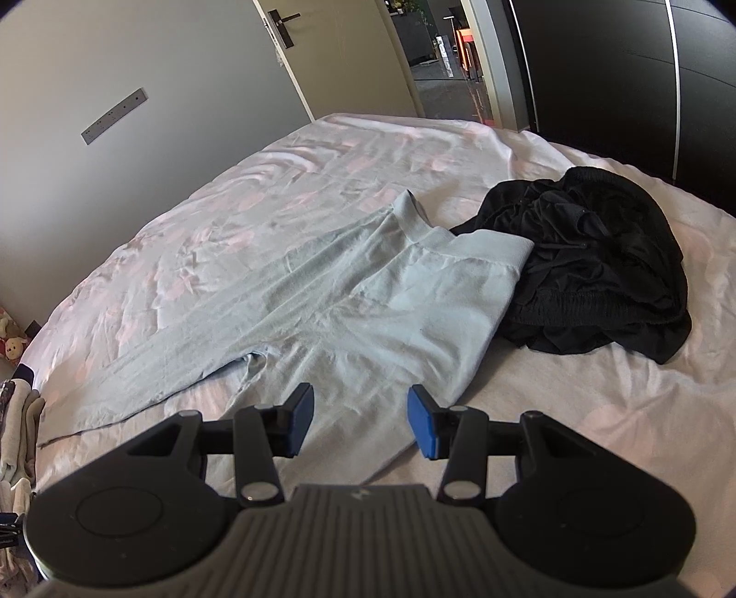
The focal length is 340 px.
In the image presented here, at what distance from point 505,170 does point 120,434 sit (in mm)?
736

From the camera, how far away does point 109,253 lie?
1621 mm

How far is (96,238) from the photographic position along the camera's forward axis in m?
1.54

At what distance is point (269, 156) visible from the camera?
3.359 feet

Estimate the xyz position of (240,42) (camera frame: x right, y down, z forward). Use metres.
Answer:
(-0.674, -1.478, 1.386)

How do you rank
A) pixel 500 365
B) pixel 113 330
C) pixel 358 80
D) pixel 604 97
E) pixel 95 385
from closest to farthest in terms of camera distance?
pixel 500 365 < pixel 95 385 < pixel 113 330 < pixel 604 97 < pixel 358 80

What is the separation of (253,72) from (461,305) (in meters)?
1.93

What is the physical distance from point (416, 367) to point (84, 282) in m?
1.34

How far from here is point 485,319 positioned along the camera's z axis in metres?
0.28

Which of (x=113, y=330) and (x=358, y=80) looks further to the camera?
(x=358, y=80)

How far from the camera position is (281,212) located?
65.1 centimetres

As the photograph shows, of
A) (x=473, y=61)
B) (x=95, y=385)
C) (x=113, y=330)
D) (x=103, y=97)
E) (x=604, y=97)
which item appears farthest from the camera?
(x=473, y=61)

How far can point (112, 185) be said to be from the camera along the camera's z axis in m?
1.47

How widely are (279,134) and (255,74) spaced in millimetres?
401

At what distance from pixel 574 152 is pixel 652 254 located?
32.7 centimetres

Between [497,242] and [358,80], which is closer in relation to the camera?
[497,242]

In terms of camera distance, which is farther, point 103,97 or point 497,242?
point 103,97

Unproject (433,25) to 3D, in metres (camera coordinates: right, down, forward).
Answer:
(1.001, -4.062, 3.602)

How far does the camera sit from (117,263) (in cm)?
95.8

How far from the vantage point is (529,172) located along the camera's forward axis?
0.47 m

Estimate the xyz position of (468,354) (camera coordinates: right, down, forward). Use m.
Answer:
(0.090, 0.038, 0.283)

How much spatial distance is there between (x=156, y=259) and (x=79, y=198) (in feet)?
4.35

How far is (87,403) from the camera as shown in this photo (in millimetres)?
478
